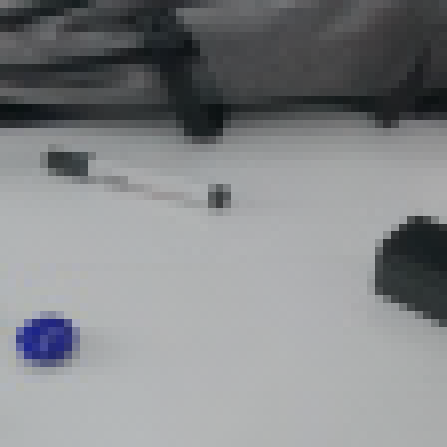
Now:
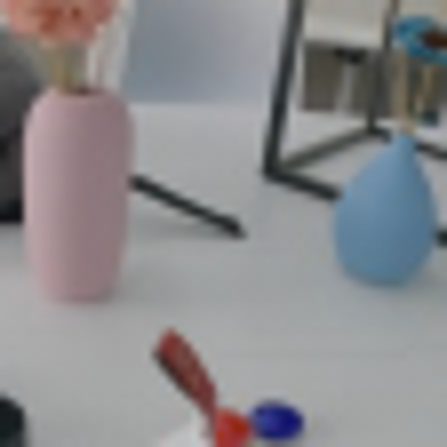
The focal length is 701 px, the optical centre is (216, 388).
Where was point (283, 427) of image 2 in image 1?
out of view
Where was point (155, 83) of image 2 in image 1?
out of view
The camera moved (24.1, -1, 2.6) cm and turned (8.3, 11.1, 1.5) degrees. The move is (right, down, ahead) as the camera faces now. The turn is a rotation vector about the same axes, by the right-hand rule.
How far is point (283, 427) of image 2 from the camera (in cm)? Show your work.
In image 1: out of view, so can't triangulate
Estimated depth ≈ 40.0 cm
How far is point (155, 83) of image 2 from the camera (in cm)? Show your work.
In image 1: out of view, so can't triangulate
Estimated depth ≈ 142.2 cm
